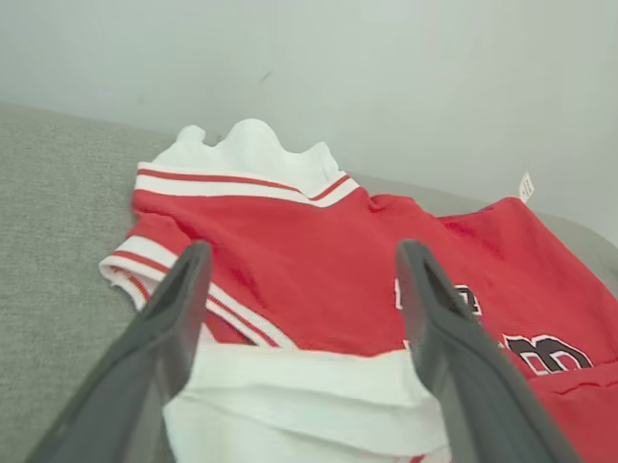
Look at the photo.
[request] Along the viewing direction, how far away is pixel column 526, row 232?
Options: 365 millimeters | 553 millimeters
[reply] 365 millimeters
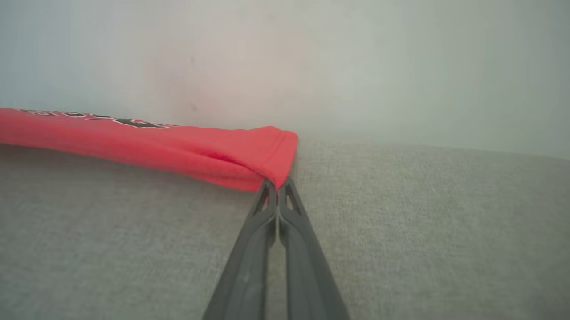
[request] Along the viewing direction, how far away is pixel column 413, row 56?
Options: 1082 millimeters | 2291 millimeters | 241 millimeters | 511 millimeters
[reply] 241 millimeters
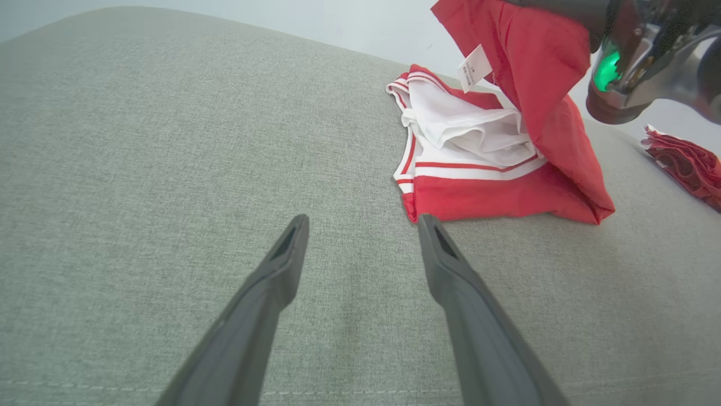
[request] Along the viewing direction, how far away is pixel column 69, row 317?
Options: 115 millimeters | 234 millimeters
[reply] 115 millimeters
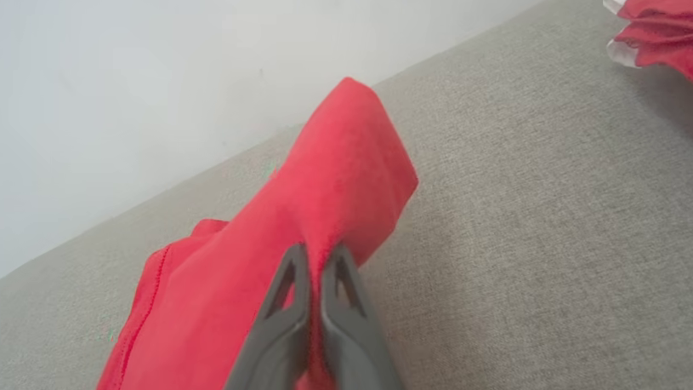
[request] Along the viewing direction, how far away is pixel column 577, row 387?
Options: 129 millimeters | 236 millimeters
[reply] 129 millimeters
